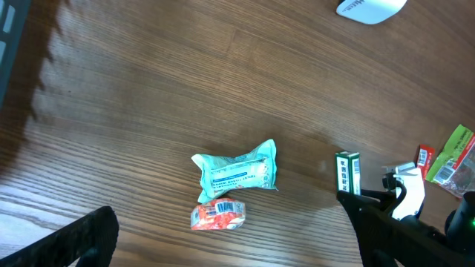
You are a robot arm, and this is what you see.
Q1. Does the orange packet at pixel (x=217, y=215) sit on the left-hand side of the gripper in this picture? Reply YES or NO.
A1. YES

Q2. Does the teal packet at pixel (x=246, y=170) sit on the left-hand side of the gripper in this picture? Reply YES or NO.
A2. NO

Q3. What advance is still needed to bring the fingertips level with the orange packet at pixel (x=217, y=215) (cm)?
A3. 17.5 cm

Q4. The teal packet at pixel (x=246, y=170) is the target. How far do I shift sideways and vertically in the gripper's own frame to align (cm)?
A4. right 1.2 cm, then down 12.1 cm

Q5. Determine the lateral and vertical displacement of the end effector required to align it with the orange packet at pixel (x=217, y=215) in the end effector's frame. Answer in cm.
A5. left 2.9 cm, then down 17.2 cm

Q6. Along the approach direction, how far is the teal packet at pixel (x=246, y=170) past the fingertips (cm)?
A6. 20.8 cm

